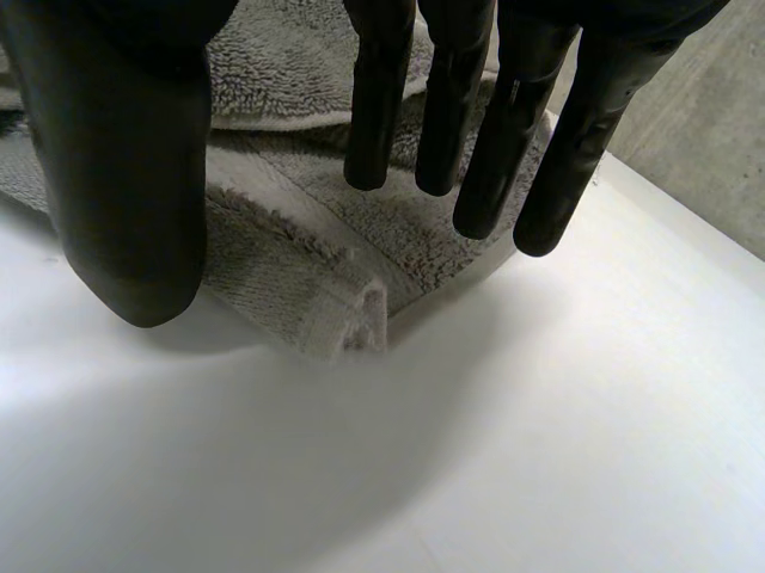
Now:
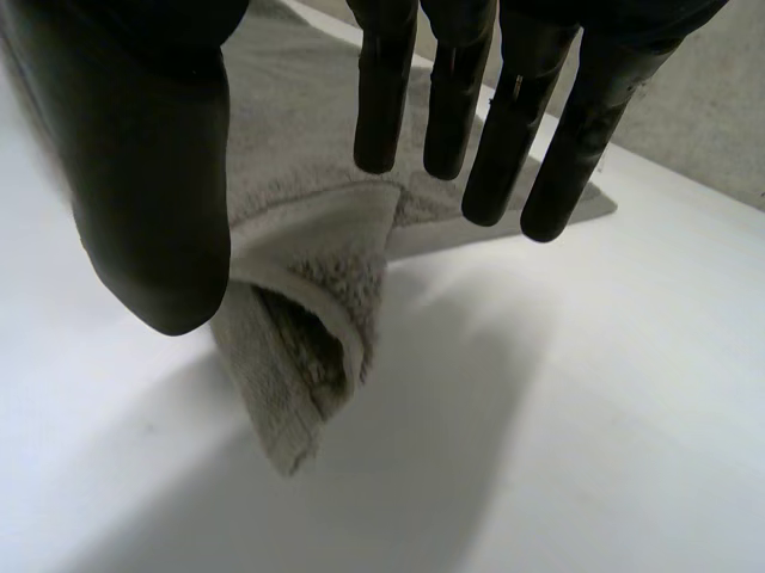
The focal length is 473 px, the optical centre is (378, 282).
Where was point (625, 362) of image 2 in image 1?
out of view
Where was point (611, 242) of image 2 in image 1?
out of view
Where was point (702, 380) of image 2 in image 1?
out of view
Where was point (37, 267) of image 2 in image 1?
out of view
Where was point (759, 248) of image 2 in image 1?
out of view
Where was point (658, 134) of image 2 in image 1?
out of view
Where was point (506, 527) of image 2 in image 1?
out of view
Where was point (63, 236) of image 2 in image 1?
out of view
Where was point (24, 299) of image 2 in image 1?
out of view
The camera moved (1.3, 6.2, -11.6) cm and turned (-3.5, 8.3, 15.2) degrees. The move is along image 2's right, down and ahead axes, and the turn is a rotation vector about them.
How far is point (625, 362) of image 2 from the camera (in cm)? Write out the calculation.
In image 1: out of view, so can't triangulate
Depth by eye ≈ 20.4 cm
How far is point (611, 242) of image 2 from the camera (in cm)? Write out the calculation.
In image 1: out of view, so can't triangulate
Depth by eye ≈ 31.2 cm
